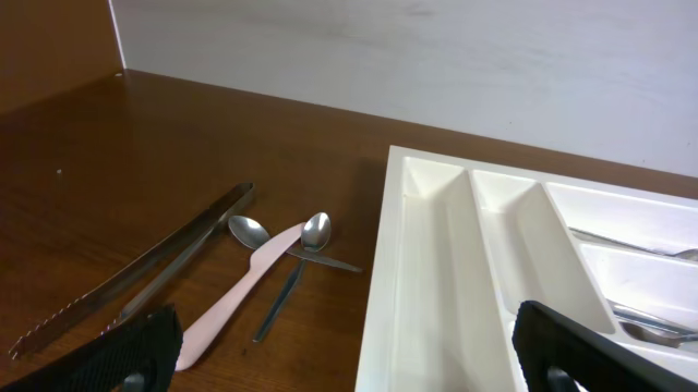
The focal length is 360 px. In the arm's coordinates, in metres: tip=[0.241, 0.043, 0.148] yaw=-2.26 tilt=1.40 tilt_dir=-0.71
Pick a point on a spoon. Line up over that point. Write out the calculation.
Spoon: at (319, 228)
Spot straight below the gripper: below the picture
Gap right in the picture: about -0.013 m
Gap up in the picture: about 0.193 m
Picture right, in the arm's axes = (cos(yaw), sin(yaw)) = (cos(-2.26), sin(-2.26)) = (-0.636, -0.772)
Picture up, in the arm's axes = (-sin(yaw), cos(yaw)) = (0.772, -0.636)
Move = gap right * picture right + gap up * picture up = -0.013 * (-0.636, -0.772) + 0.193 * (0.772, -0.636) = (0.157, -0.113) m
New position = tip + move = (0.241, 0.043) + (0.157, -0.113) = (0.398, -0.070) m
Length of the move = sqrt(0.157^2 + (-0.113)^2) = 0.193 m
Lined up already (within 0.02 m)? 0.193 >= 0.02, so no
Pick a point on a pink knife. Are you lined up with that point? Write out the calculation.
Pink knife: at (200, 333)
Spot straight below the gripper: below the picture
Gap right in the picture: about -0.088 m
Gap up in the picture: about 0.088 m
Picture right, in the arm's axes = (cos(yaw), sin(yaw)) = (cos(-2.26), sin(-2.26)) = (-0.636, -0.772)
Picture up, in the arm's axes = (-sin(yaw), cos(yaw)) = (0.772, -0.636)
Move = gap right * picture right + gap up * picture up = -0.088 * (-0.636, -0.772) + 0.088 * (0.772, -0.636) = (0.124, 0.012) m
New position = tip + move = (0.241, 0.043) + (0.124, 0.012) = (0.365, 0.055) m
Length of the move = sqrt(0.124^2 + 0.012^2) = 0.125 m
Lined up (within 0.02 m)? 0.125 >= 0.02, so no
